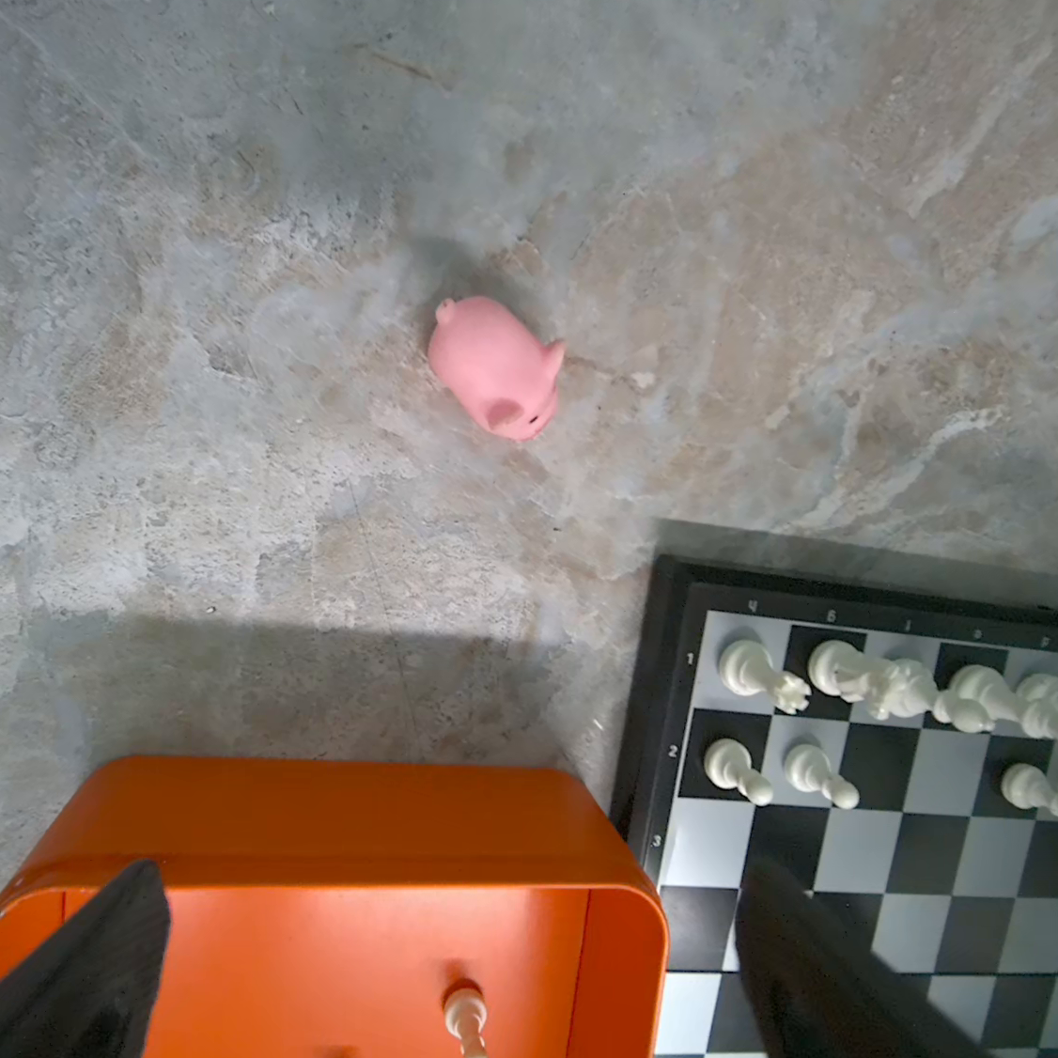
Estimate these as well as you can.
Question: Which way, left or right, should the white pawn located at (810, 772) be pushed, as seen from the camera, to bring it to the middle of the picture? Return JSON.
Answer: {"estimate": "left"}

Question: Would you need to add to the white pawn's x-coordinate to reach the centre's x? Return JSON.
Answer: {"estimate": "no"}

